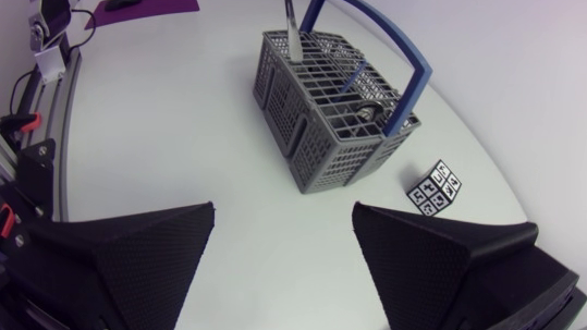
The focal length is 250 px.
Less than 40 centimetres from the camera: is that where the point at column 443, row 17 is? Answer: no
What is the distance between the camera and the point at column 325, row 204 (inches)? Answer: 13.0 inches
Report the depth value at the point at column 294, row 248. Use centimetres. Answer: 28.6 centimetres
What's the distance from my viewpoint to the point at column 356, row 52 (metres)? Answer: 0.358 metres
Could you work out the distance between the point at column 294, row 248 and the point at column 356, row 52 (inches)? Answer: 12.0 inches
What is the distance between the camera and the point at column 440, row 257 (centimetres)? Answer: 5.1 centimetres
